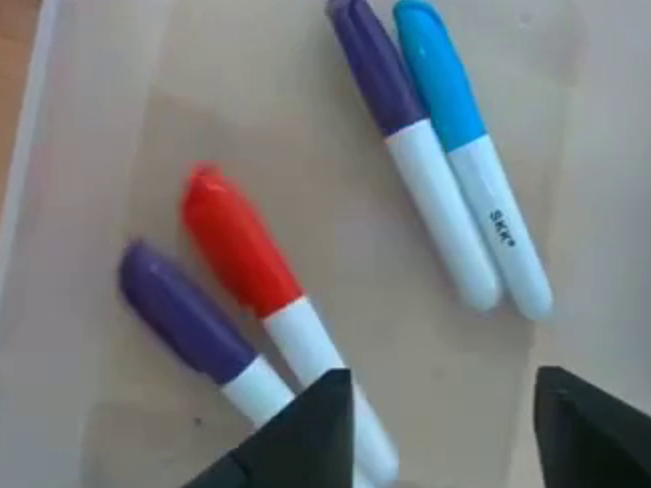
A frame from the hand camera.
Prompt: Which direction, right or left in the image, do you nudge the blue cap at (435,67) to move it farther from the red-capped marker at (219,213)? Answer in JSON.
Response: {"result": "right"}

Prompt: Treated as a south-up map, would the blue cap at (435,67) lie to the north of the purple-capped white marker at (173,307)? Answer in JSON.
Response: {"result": "no"}

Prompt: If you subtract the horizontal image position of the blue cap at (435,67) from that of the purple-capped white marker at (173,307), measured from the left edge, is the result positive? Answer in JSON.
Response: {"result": "no"}

